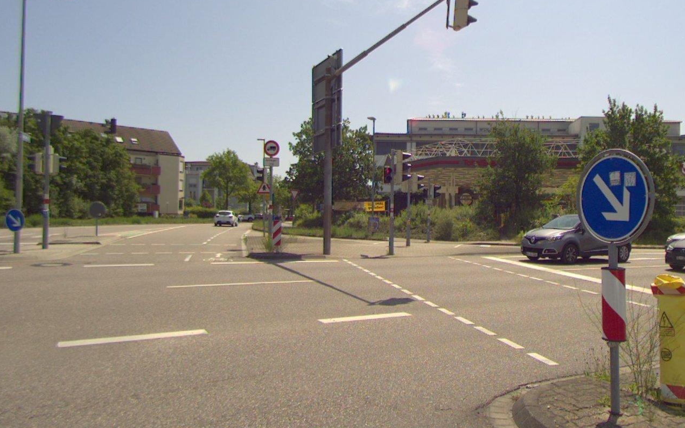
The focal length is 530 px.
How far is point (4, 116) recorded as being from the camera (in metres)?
57.4

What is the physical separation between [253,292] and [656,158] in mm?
33937

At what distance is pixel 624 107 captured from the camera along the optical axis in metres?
34.8

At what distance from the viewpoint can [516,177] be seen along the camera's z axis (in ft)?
118

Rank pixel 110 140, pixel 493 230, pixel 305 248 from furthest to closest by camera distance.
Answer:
1. pixel 110 140
2. pixel 493 230
3. pixel 305 248

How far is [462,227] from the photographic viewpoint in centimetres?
3171

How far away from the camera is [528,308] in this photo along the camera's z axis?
7.92 meters

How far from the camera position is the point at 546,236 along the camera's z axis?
53.4 feet

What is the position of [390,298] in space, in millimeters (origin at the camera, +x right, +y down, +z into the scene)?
(807, 1346, 8757)

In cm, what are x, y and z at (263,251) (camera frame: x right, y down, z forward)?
(-235, 108, 1628)

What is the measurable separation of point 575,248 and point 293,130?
32.3 metres

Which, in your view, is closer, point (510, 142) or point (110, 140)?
point (510, 142)

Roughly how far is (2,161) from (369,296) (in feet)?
173

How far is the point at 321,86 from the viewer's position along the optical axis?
62.1 feet

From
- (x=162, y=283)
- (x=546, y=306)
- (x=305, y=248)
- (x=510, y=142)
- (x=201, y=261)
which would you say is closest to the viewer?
(x=546, y=306)

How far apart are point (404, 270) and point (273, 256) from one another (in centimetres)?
489

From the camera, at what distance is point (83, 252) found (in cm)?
1485

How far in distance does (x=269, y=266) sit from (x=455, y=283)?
4.54 meters

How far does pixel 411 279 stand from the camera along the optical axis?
36.3 feet

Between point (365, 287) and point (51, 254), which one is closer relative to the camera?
point (365, 287)

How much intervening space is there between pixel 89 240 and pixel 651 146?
35.2m

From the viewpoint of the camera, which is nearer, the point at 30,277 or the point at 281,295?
the point at 281,295

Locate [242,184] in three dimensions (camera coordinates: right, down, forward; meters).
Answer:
(-14.78, -4.26, 81.34)
